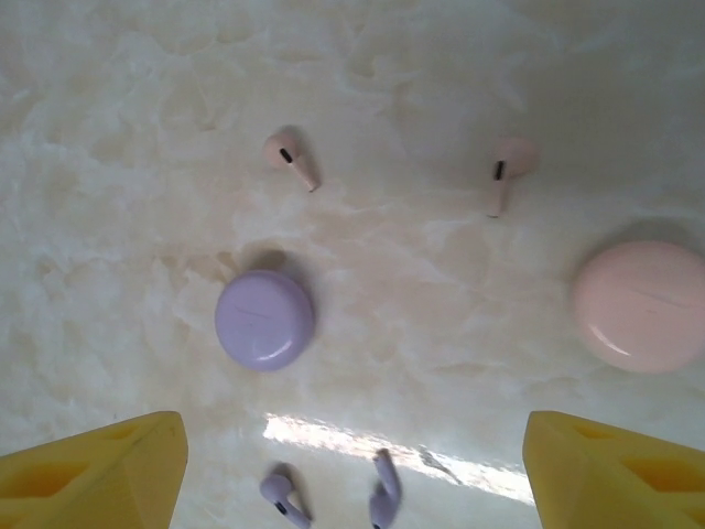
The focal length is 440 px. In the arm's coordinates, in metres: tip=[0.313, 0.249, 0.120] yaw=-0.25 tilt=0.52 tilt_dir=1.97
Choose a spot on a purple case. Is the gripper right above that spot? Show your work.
Purple case: pixel (264, 320)
Spot straight below the gripper: (433, 337)
Gap right in the picture: about -0.073 m
Gap up in the picture: about 0.008 m
Picture right, in the arm's axes = (cos(yaw), sin(yaw)) = (cos(-0.25), sin(-0.25)) = (0.969, -0.247)
Picture up, in the arm's axes = (-sin(yaw), cos(yaw)) = (0.247, 0.969)
Move = gap right * picture right + gap up * picture up = -0.073 * (0.969, -0.247) + 0.008 * (0.247, 0.969) = (-0.069, 0.026) m
Goal = tip + move = (0.313, 0.249) + (-0.069, 0.026) = (0.244, 0.275) m
Length of the move = sqrt((-0.069)^2 + 0.026^2) = 0.074 m
Lined up (within 0.02 m)? 0.074 >= 0.02, so no
